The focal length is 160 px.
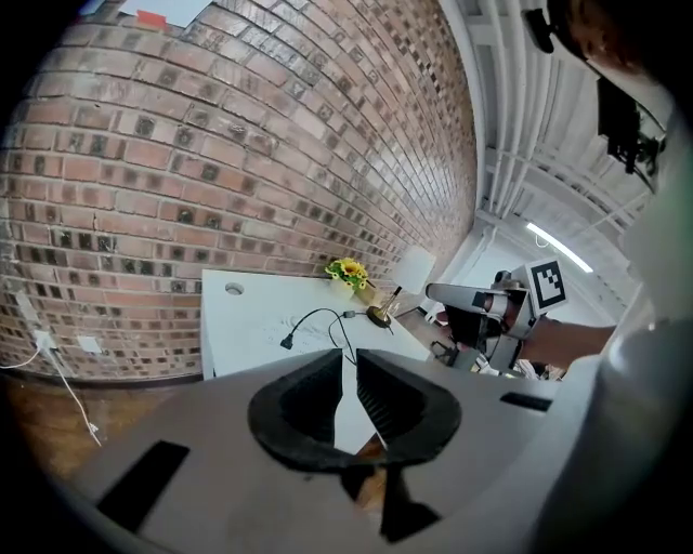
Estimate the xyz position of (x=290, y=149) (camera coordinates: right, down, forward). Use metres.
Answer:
(-0.167, -0.357, 0.396)

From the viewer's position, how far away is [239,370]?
25.8 cm

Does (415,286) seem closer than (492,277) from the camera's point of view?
Yes

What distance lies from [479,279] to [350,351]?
3.816m

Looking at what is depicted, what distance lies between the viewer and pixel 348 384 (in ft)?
1.190

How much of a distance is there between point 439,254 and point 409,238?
1347 millimetres

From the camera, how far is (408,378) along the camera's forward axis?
64 millimetres

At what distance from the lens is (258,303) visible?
44.6 centimetres

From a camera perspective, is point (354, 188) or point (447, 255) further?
point (447, 255)

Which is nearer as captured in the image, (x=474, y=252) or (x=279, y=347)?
(x=279, y=347)

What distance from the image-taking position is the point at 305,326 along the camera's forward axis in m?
0.466

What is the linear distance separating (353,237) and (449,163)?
1015 mm

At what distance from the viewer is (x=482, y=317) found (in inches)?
7.34

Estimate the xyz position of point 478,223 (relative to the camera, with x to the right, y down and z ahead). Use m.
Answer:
(2.946, -1.105, 3.045)

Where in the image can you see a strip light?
[559,246]

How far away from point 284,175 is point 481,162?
91.03 inches

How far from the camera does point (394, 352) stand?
585mm

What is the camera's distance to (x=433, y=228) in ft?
4.894
